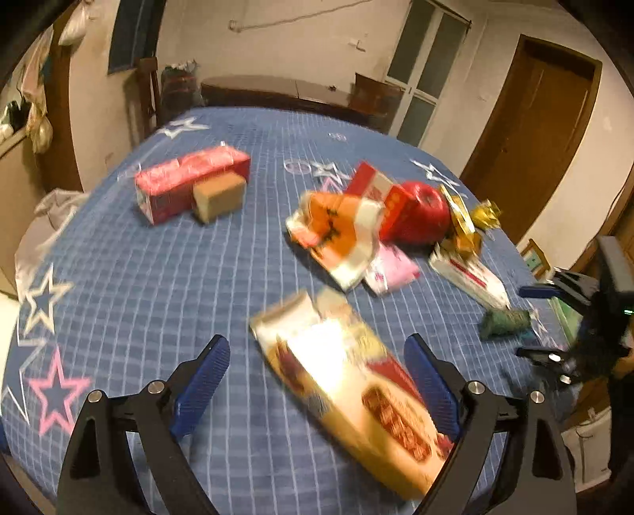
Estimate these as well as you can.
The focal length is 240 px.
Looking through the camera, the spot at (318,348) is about 14.0 cm away.
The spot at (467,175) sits 173.4 cm from the camera.
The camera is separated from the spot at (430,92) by 171.1 cm.
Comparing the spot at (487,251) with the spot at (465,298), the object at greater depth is the spot at (487,251).
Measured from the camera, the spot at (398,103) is 185.3 cm away.
